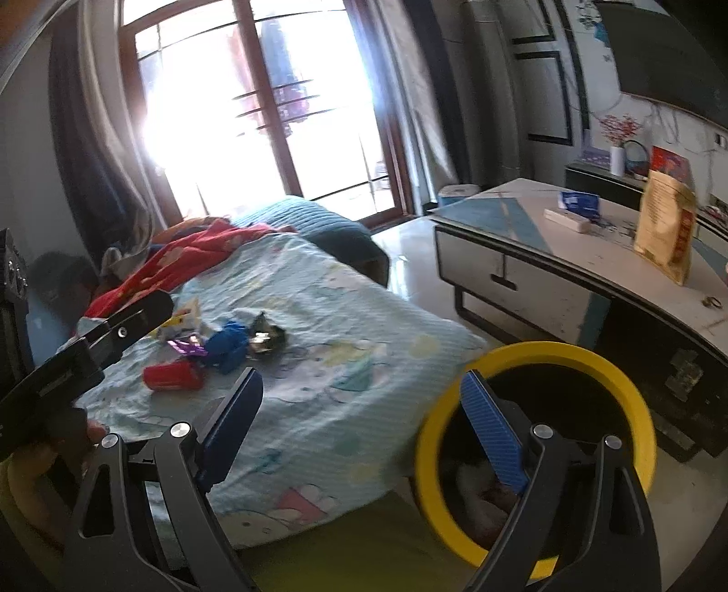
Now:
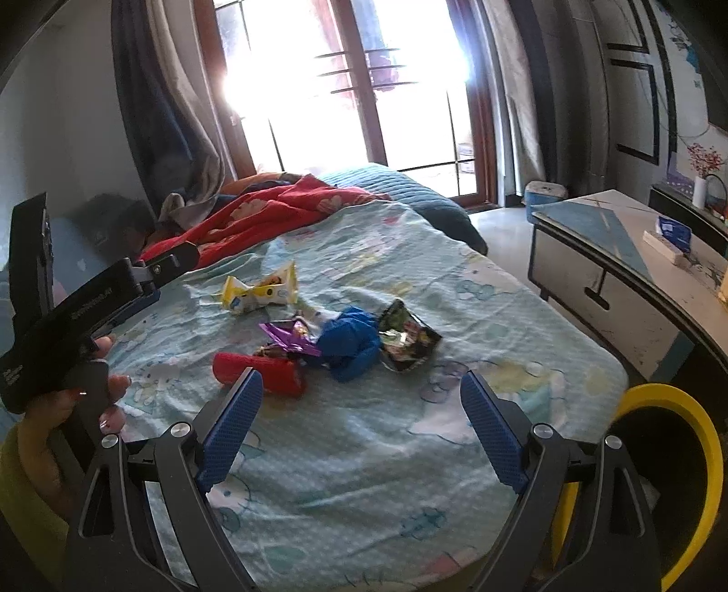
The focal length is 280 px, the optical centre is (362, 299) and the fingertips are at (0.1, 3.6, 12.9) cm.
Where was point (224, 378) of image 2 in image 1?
[152, 385]
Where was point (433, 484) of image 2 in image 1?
[273, 432]
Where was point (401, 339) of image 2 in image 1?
[262, 337]
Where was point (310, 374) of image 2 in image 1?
[206, 372]
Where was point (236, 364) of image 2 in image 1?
[156, 371]
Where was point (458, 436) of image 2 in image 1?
[292, 397]
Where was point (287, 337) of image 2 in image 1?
[186, 347]
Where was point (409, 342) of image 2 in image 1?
[266, 338]
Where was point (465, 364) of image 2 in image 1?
[306, 348]
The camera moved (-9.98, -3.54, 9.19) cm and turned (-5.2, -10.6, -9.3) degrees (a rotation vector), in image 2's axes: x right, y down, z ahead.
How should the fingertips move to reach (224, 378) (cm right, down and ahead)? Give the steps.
Match in image 1: (152, 385)
Lens distortion: too large to triangulate
Depth by eye ≈ 24.3 cm
Right of the camera ≈ -13.5 cm
Down from the camera ≈ 7.8 cm
From the fingertips = (right, down, depth) - fingertips = (-13.5, 7.8, 24.3) - (0.1, 3.6, 12.9) = (-13.6, 4.2, 11.4) cm
Between the fingers? no
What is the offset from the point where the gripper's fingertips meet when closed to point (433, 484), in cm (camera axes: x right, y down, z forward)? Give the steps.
Match in image 1: (273, 432)
Lens distortion: too large to triangulate
Depth by eye ≈ 15.0 cm
Right of the camera ≈ 4.7 cm
Down from the camera ≈ 12.2 cm
From the fingertips = (right, down, depth) - fingertips = (4.7, 12.2, 15.0) - (0.1, 3.6, 12.9) = (4.6, 8.6, 2.1) cm
Between the fingers? no
